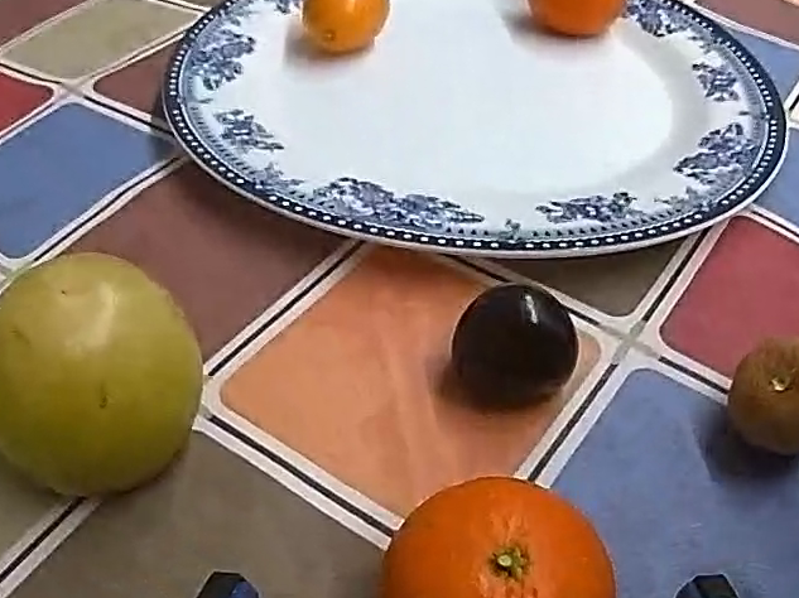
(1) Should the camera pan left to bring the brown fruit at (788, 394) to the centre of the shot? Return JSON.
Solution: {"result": "no"}
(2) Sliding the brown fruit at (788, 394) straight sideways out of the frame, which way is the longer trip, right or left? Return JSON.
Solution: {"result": "left"}
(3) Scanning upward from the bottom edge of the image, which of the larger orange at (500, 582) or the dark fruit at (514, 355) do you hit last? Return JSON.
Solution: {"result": "the dark fruit"}
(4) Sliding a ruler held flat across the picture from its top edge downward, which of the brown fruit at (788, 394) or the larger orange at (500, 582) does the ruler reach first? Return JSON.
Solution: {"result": "the brown fruit"}
